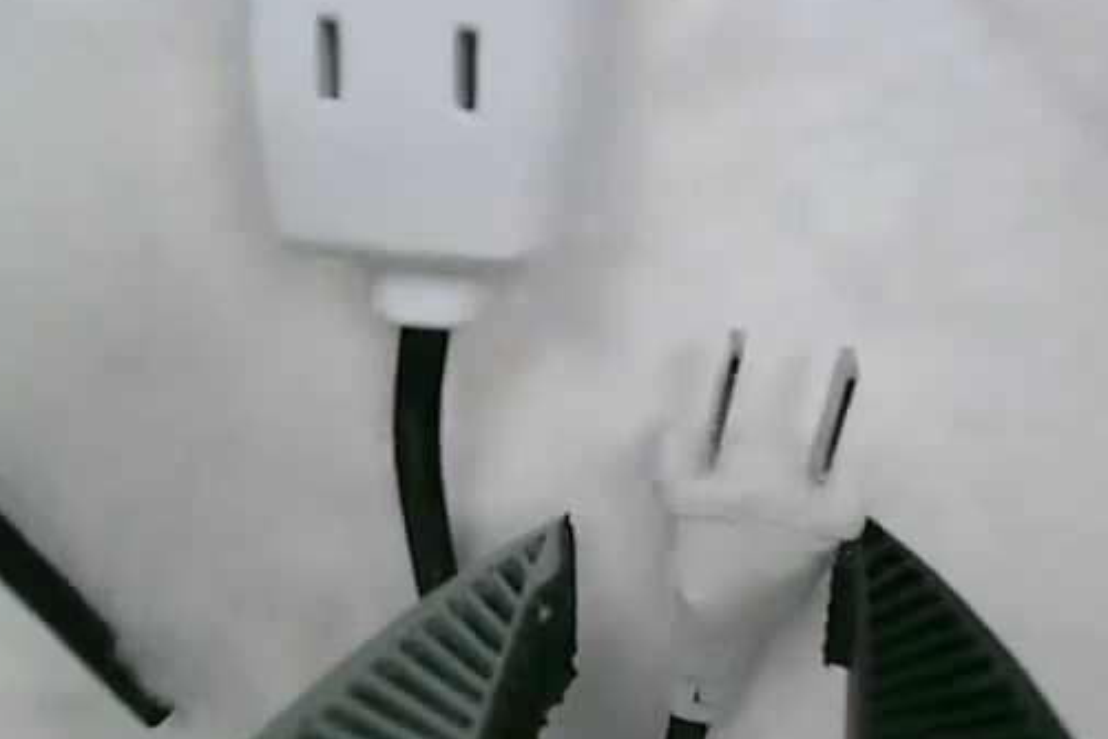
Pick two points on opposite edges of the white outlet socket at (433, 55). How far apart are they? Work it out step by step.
True size ≈ 3.5 cm
Edge pixels: (251, 55), (580, 55)
Size in pixels = 580 − 251 = 329 px
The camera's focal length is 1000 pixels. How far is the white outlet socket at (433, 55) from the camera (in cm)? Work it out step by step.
Distance from the camera = focal length × true size ÷ size in pixels = 1000 × 3.5 ÷ 329 = 10.6 cm
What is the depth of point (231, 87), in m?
0.111
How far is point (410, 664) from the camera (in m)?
0.101
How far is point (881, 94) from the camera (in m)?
0.109
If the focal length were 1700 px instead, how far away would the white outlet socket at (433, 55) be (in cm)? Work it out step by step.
Distance from the camera = focal length × true size ÷ size in pixels = 1700 × 3.5 ÷ 329 = 18.1 cm
